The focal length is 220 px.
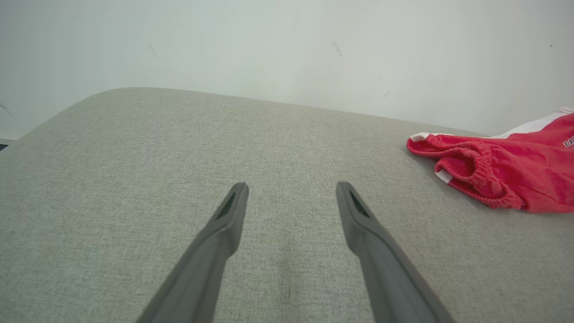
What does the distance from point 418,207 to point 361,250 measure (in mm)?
175

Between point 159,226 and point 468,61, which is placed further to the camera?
point 468,61

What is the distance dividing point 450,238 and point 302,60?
1.521 feet

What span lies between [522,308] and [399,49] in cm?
52.9

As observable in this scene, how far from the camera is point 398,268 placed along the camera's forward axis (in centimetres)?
6.0

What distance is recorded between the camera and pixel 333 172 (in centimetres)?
23.9

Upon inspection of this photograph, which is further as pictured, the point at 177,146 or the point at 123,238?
the point at 177,146

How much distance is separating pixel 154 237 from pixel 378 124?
34.8 centimetres

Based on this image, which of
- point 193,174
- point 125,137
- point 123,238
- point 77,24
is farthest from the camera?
point 77,24

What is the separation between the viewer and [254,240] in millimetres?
166

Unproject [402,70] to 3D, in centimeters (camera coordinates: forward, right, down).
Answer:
(54.8, 29.3, -21.5)

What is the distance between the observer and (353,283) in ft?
0.500

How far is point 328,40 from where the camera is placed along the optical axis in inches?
19.84

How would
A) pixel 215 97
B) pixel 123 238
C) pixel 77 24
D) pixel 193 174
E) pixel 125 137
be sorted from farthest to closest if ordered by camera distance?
pixel 77 24
pixel 215 97
pixel 125 137
pixel 193 174
pixel 123 238

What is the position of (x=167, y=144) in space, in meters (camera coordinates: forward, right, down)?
(0.245, -0.131, -0.013)

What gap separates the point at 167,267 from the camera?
144 millimetres

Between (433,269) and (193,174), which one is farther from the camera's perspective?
(193,174)

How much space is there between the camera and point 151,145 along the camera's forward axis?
0.790 ft

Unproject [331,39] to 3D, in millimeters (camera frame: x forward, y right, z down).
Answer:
(502, 104, -268)

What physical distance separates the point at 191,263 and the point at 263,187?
146 mm

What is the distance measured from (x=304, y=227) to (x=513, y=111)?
0.819 meters

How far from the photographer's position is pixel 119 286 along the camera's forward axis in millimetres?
132

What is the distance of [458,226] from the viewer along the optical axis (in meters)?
0.205
